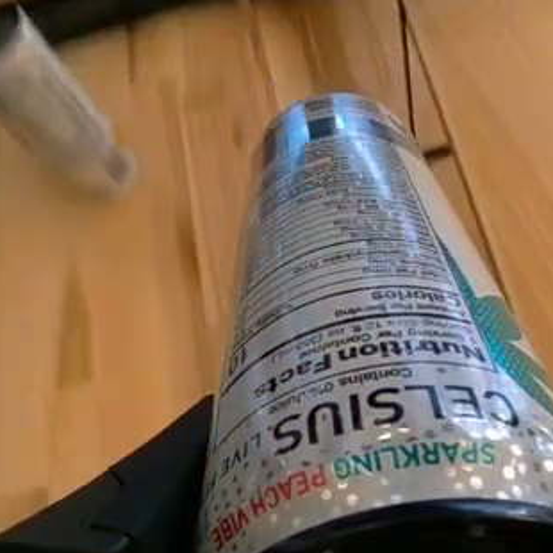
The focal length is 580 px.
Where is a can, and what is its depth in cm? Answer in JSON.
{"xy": [9, 72], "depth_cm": 35.9}
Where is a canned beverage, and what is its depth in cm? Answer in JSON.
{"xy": [411, 518], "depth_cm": 5.8}
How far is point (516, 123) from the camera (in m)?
0.283
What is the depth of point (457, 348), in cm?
7.5
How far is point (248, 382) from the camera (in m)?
0.080
